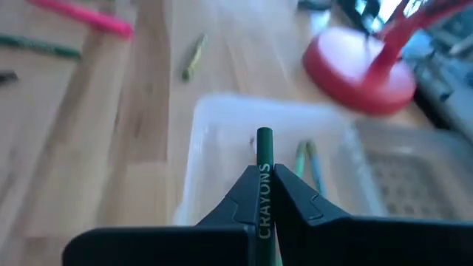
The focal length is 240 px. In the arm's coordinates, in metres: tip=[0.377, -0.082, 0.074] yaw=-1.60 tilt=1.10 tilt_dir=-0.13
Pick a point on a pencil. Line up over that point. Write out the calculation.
Pencil: at (12, 41)
Spot straight below the gripper: (263, 175)
Offset right in the image ≈ -0.220 m
Offset up in the image ≈ 0.158 m
Image right, in the arm's axes = (cos(yaw), sin(yaw)) = (cos(-1.60), sin(-1.60)) = (-0.029, -1.000)
Image up, in the arm's axes = (-sin(yaw), cos(yaw)) = (1.000, -0.029)
Move = offset right * image right + offset up * image up = -0.220 * (-0.029, -1.000) + 0.158 * (1.000, -0.029) = (0.164, 0.215) m
Goal = tip + move = (0.377, -0.082) + (0.164, 0.215) = (0.541, 0.133) m
Distance to move = sqrt(0.164^2 + 0.215^2) = 0.270 m
Lined up already (within 0.02 m)? 0.270 >= 0.02, so no
